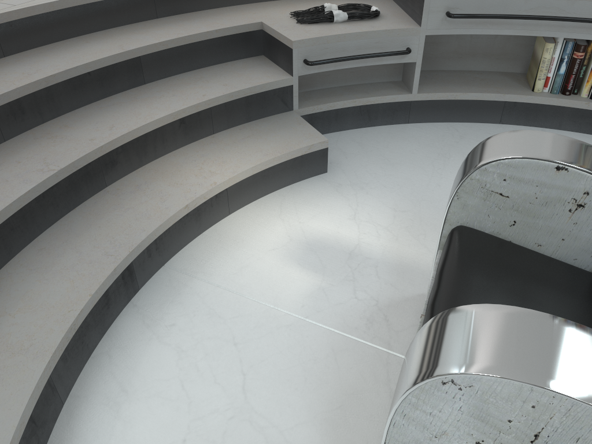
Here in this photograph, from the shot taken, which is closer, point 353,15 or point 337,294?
point 337,294

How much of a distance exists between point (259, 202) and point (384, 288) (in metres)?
0.70

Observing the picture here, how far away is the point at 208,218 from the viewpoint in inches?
80.6

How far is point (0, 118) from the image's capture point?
1.91m

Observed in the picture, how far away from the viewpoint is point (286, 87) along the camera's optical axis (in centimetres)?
246

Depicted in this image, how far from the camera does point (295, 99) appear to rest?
8.29 feet

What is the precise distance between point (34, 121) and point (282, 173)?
1.02 m

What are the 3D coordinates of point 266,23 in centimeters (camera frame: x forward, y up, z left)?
(257, 92, 15)

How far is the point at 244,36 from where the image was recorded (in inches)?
102

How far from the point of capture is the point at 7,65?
6.97 ft

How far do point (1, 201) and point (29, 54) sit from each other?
91cm

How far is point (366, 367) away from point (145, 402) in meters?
0.64

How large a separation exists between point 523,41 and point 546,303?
6.96ft

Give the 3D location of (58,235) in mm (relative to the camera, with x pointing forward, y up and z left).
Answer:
(1765, -98, 819)

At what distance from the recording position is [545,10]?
7.99 feet

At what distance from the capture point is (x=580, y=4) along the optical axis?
239 cm

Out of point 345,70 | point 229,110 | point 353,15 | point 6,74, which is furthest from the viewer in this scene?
point 345,70

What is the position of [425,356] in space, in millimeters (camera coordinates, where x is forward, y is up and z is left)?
(847, -248, -214)

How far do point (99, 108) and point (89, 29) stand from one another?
531 millimetres

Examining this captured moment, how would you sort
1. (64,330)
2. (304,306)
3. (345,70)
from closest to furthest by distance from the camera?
(64,330)
(304,306)
(345,70)

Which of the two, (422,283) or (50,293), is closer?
(50,293)

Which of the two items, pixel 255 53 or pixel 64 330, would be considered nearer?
pixel 64 330

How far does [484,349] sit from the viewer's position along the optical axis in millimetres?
780
